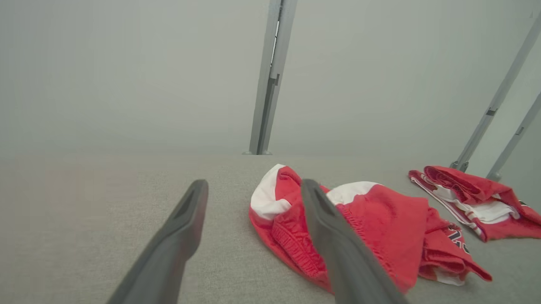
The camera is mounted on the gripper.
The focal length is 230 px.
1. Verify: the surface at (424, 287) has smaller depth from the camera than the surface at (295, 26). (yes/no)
yes
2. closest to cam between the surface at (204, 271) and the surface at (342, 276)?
the surface at (342, 276)
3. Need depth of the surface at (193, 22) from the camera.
roughly 58.5 centimeters
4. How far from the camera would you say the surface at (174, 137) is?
roughly 70.7 centimeters
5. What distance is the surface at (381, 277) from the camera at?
roughly 6.2 centimeters
